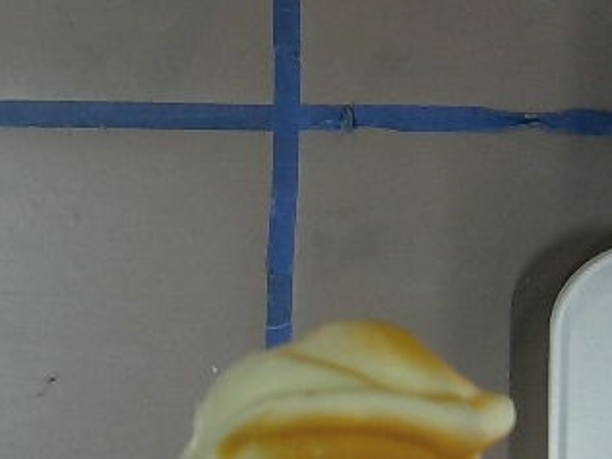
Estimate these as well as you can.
What's the camera depth reading for point (173, 442) (inches)? A rough figure will do. Just the number.
Answer:
15
Find the distance between point (570, 308) and the camera. Use inches. A rough figure will do. Just the number.
Answer:
14
Farther one, point (264, 432) or point (566, 456)?
Answer:
point (566, 456)
Estimate the distance that separates point (202, 212) and point (264, 432). Use inches. A rough figure will do. Just the number.
Answer:
9
